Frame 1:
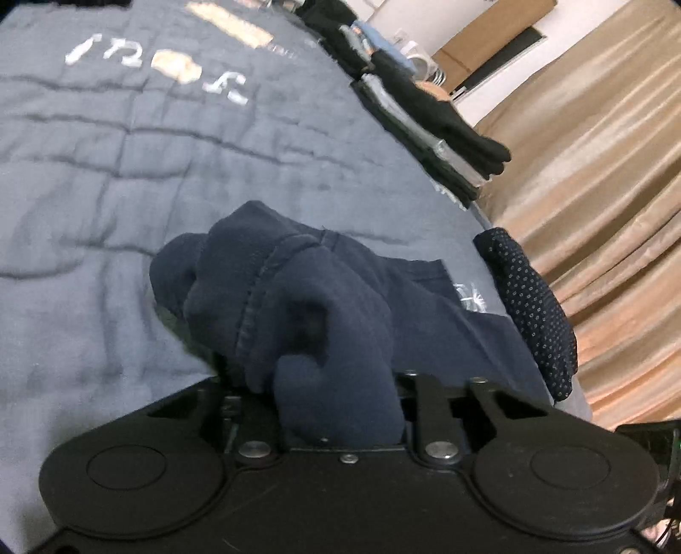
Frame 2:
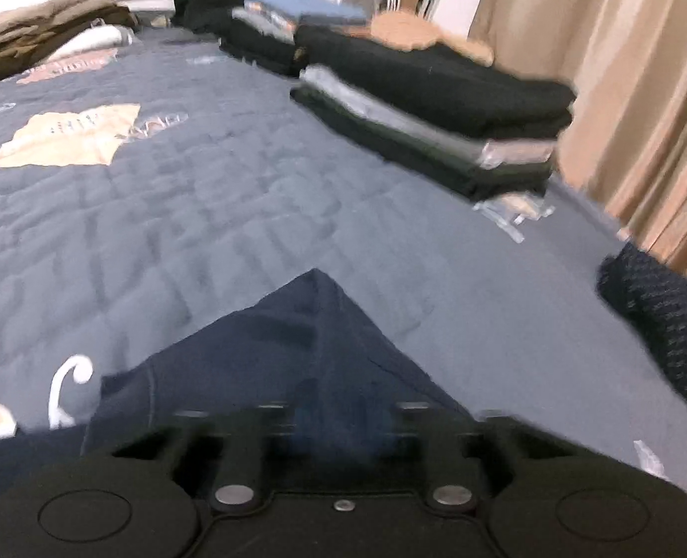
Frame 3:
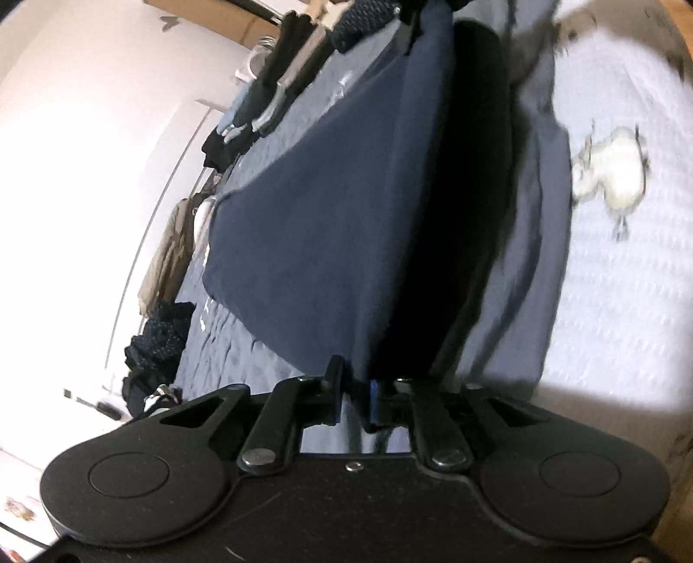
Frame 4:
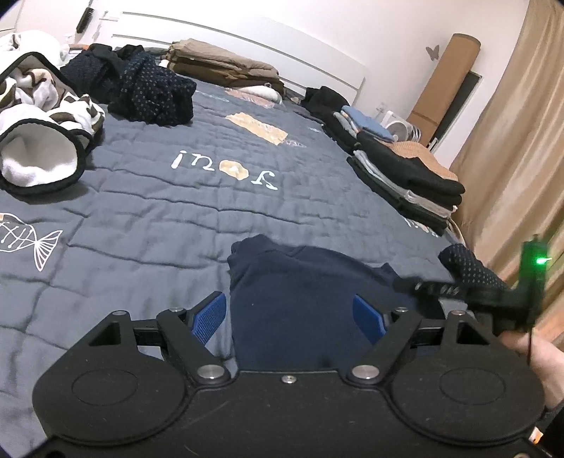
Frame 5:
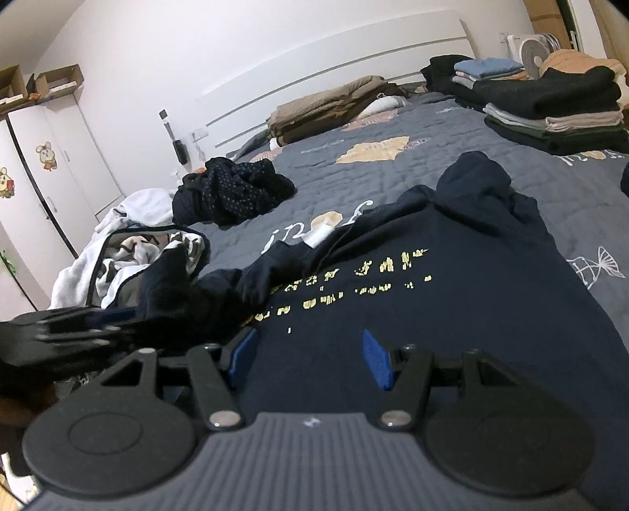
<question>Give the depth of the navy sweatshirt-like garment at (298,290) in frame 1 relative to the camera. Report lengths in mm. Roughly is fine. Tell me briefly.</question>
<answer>The depth is 80 mm.</answer>
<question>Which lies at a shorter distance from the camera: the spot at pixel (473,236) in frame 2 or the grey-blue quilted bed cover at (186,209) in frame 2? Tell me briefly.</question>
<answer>That would be the grey-blue quilted bed cover at (186,209) in frame 2.</answer>
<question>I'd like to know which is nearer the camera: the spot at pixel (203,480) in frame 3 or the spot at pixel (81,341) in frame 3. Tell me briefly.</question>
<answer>That would be the spot at pixel (203,480) in frame 3.</answer>
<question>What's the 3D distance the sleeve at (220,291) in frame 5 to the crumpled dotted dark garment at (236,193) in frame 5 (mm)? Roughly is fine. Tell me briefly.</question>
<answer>About 388 mm apart.</answer>
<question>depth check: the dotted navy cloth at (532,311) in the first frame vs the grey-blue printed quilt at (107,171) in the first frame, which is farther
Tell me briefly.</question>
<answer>The dotted navy cloth.</answer>
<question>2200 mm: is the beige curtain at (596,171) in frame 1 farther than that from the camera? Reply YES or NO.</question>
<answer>NO</answer>
